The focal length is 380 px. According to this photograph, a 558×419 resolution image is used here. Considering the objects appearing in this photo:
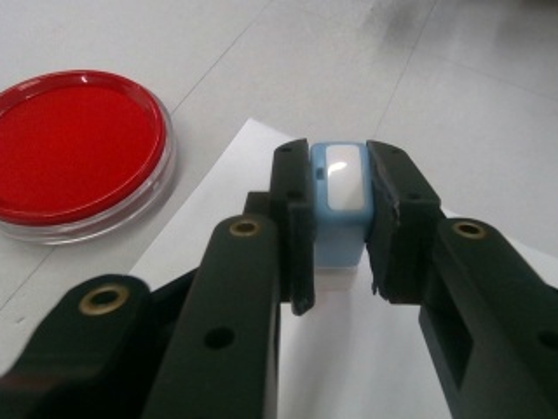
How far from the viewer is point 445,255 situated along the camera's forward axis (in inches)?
2.81

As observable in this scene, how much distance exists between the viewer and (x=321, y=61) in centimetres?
20.6

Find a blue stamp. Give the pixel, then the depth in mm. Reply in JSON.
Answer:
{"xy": [339, 187], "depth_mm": 98}

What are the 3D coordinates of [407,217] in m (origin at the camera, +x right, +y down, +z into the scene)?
(0.028, 0.002, 0.080)

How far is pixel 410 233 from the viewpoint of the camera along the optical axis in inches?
3.21

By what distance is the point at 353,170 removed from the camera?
100mm

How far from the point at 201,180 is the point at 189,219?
19mm

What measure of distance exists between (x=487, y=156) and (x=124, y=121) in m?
0.166

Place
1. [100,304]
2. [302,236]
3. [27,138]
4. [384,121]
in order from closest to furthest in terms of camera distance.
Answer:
[100,304] < [302,236] < [27,138] < [384,121]

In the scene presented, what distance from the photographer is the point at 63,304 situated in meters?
0.061

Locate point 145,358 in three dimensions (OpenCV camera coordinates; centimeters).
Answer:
(-2.1, 2.4, 6.2)

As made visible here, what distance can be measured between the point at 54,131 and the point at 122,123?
0.026 m

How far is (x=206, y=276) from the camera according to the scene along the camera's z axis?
0.066 m

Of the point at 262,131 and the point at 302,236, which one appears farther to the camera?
the point at 262,131

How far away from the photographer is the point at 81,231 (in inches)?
5.70

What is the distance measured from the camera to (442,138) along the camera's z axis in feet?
0.591

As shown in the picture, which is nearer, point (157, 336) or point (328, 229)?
point (157, 336)

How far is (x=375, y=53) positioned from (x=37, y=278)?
0.194m
